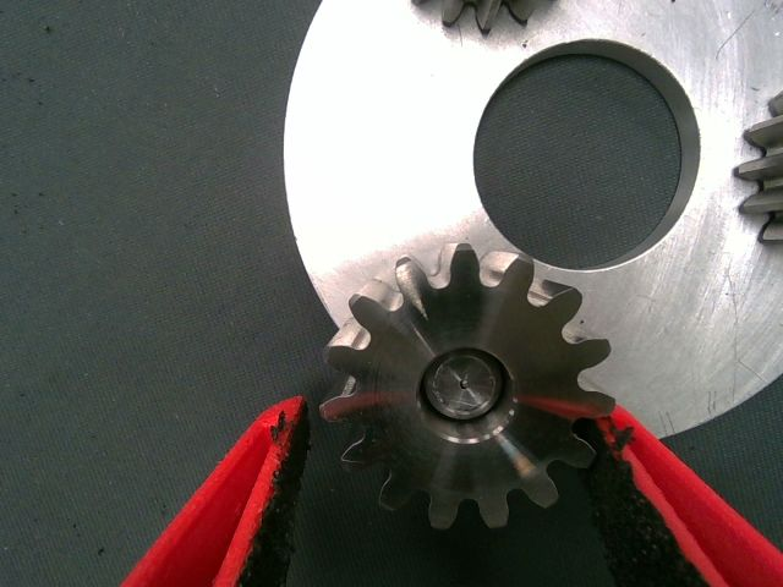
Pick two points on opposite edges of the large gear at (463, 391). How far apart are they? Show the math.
Actual size ≈ 4.4 cm
Opposite edges: (424, 491), (519, 254)
Apparent size = √((519 − 424)² + (491 − 254)²) = 255 px
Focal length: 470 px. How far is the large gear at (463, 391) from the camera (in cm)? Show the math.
Distance = focal length × actual size / apparent size = 470 × 4.4 / 255 = 8.1 cm
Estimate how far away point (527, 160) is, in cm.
11.3
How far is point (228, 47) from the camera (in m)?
0.11
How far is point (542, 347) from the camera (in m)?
0.08
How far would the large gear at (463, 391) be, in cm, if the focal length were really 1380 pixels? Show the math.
Distance = focal length × actual size / apparent size = 1380 × 4.4 / 255 = 23.8 cm
